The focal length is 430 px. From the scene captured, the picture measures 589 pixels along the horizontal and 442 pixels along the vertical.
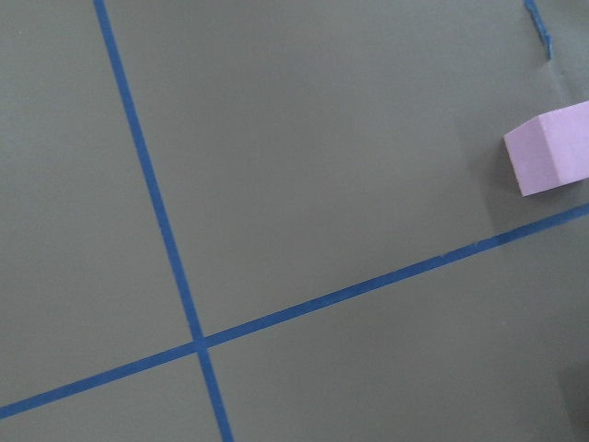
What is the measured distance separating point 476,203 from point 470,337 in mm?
123

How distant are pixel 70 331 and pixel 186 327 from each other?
104mm

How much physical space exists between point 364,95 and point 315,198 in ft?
0.360

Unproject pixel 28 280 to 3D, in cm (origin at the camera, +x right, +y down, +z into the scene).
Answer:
(-24.1, 5.2, 38.7)

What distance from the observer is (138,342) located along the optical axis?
0.383 meters

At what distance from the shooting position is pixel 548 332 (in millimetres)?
386

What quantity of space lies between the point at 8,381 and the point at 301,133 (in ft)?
1.139

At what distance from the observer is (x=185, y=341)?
1.260 feet

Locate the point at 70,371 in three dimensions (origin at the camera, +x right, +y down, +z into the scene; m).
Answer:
(-0.200, 0.133, 0.381)

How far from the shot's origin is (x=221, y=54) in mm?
409

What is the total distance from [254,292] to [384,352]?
12.9cm

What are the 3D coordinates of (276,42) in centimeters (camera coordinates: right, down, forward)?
(-1.7, -17.3, 41.1)

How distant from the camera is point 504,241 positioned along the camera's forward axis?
0.392 meters

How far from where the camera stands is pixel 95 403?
14.89 inches

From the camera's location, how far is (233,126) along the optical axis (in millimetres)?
402

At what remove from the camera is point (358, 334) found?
38.5 centimetres

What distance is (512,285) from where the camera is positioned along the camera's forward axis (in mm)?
389

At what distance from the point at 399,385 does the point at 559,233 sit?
0.663 feet
